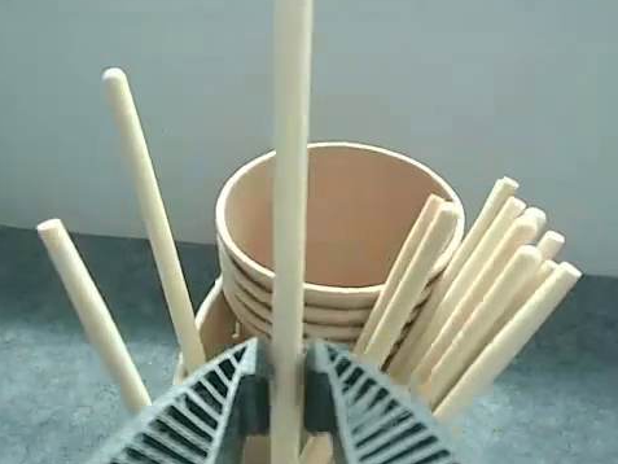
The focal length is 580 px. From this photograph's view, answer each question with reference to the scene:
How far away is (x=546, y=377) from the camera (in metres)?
0.353

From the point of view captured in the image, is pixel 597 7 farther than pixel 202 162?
No

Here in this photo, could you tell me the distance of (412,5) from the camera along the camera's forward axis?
12.69 inches

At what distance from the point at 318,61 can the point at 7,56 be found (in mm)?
211

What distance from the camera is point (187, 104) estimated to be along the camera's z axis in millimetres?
393

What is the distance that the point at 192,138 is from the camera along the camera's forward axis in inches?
16.10

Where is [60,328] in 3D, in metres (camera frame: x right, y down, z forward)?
(-0.172, 0.067, 0.409)

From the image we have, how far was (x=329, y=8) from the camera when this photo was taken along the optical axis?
1.091 ft

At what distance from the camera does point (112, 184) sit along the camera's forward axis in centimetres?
45.1

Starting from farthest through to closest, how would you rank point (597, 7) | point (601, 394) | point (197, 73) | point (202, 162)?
point (202, 162), point (197, 73), point (601, 394), point (597, 7)

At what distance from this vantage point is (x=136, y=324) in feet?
1.341

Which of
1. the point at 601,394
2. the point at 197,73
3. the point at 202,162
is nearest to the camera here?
the point at 601,394

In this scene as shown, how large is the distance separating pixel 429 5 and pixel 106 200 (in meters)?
0.283

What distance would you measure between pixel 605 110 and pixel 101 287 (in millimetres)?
360

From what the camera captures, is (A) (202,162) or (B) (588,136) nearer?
(B) (588,136)

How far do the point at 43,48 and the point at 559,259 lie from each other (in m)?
0.375

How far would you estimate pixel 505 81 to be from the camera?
13.30 inches

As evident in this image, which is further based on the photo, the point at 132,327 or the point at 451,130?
the point at 132,327

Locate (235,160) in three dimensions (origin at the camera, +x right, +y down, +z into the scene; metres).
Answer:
(-0.052, -0.051, 0.414)

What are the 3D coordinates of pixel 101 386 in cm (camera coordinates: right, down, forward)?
(-12.9, 9.6, 36.6)

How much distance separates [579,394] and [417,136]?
18.3cm

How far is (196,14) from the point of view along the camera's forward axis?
352 mm

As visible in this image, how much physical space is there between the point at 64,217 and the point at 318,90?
24.9 centimetres
